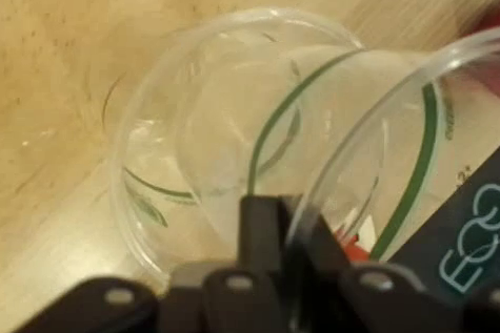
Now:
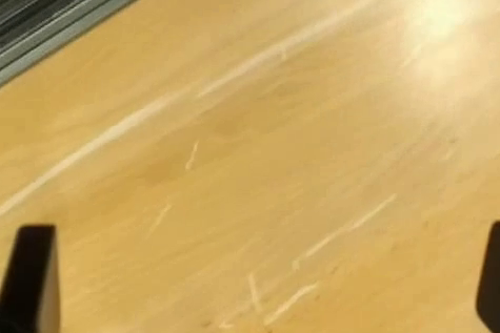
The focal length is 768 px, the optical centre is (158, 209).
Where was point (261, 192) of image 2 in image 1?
out of view
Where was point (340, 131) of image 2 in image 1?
out of view
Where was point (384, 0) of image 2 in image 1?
out of view
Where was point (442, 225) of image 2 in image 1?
out of view
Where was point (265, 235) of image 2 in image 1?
out of view
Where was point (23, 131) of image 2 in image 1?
out of view
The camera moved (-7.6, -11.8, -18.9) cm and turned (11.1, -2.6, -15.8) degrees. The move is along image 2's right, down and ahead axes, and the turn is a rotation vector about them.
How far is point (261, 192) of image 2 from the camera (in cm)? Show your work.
Same point in image 1: out of view, so can't triangulate
Depth by eye ~ 47.2 cm
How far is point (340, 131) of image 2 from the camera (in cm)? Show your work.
Same point in image 1: out of view, so can't triangulate
Depth by eye ~ 46.8 cm
